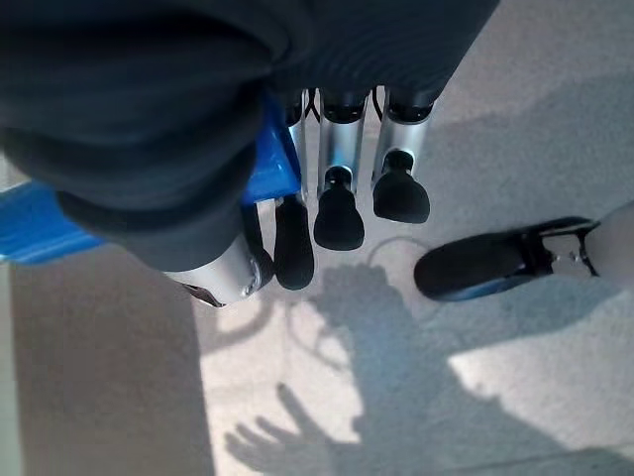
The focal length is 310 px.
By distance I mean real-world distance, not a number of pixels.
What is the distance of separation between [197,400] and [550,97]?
0.632 meters

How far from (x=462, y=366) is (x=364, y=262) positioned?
0.181 metres

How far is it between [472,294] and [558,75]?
32.0cm

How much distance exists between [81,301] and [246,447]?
0.327 metres

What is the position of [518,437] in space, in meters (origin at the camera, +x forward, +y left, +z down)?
(0.373, -0.258, 0.221)

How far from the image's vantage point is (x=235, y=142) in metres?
0.062

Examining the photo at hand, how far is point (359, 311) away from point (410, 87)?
36.4 cm

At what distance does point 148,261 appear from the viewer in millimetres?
77

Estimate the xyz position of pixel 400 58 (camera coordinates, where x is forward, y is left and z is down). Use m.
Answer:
(0.079, -0.025, -0.049)

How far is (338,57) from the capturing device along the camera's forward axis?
2.95 inches

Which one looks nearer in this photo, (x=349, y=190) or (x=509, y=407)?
(x=349, y=190)

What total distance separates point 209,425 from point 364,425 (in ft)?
0.706

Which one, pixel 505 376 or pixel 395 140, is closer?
pixel 395 140

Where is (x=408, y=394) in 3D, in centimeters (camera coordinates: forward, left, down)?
(40.6, -13.8, 18.3)

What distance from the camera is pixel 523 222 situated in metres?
0.412

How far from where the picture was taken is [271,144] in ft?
0.309

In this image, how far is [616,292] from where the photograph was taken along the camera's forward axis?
0.378m

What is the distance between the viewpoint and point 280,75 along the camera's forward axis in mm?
80

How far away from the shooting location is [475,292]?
1.292 feet

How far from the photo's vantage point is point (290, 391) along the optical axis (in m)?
0.432

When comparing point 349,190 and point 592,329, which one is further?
point 592,329
